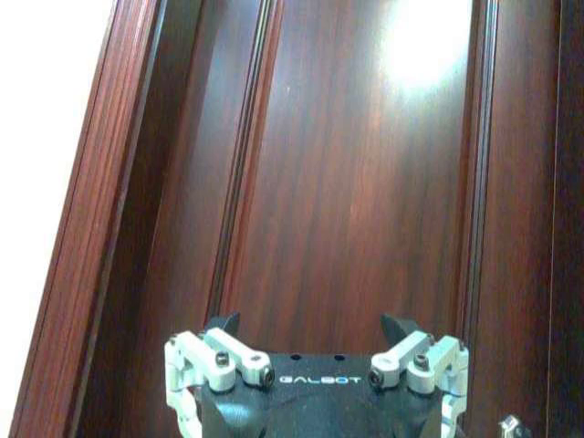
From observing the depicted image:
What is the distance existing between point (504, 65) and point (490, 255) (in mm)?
246

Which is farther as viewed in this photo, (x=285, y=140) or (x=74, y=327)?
(x=285, y=140)

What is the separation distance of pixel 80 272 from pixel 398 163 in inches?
18.52

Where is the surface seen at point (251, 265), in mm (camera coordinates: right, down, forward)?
(-68, 52, 476)

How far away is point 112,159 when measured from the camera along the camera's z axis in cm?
39.4

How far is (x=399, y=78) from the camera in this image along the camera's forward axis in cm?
50.6

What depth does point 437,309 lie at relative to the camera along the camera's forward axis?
0.453 metres

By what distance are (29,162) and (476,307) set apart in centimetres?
67.4

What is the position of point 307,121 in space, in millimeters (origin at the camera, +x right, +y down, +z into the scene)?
(23, -128, 504)

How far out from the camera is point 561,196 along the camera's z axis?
44.9 centimetres

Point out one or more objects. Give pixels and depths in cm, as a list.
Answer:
- door panel (415, 46): 51.2 cm

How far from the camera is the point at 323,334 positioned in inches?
17.95

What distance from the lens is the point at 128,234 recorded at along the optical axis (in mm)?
400

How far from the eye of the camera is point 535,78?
19.30 inches

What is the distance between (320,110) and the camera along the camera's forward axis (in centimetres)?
50.5

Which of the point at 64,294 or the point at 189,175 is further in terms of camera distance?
the point at 189,175

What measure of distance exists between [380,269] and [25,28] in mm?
611
